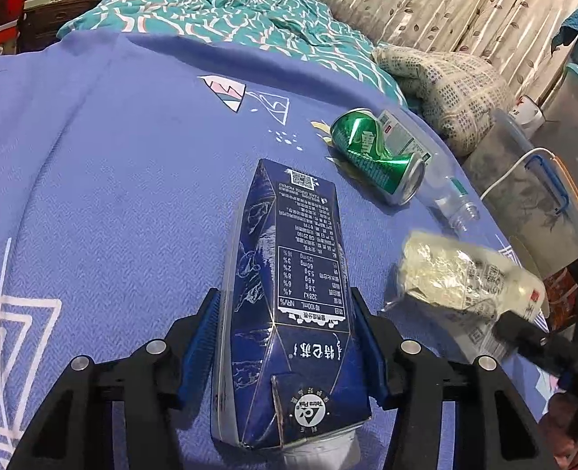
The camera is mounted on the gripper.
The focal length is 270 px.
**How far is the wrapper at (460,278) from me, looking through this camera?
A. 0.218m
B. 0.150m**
B

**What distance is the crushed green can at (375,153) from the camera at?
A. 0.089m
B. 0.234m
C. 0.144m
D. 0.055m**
B

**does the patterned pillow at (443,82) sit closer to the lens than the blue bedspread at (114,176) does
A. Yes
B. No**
B

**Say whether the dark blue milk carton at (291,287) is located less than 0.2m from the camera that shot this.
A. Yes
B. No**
A

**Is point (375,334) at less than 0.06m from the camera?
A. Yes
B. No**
B

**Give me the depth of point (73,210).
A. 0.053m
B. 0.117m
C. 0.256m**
B

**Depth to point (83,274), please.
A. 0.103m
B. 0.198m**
A

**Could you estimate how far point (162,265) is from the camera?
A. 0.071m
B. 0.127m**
B

